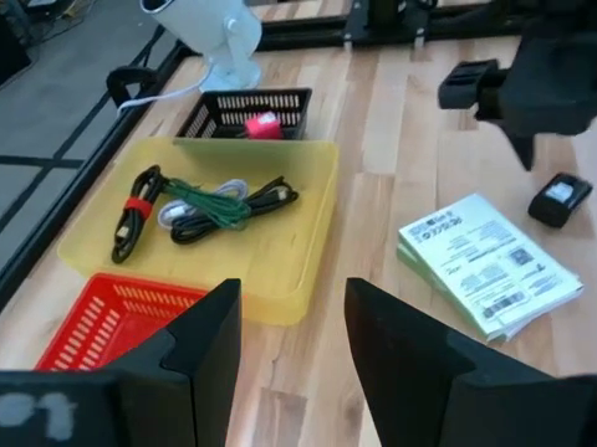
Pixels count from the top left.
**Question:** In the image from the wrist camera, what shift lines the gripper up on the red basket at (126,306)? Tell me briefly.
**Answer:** 14 centimetres left and 16 centimetres down, roughly.

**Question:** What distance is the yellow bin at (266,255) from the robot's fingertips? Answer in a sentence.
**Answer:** It measures 31 centimetres.

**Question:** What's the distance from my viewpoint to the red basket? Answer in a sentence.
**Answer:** That's 40 centimetres.

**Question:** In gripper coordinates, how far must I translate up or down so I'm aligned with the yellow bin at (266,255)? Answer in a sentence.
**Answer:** Go 12 centimetres down.

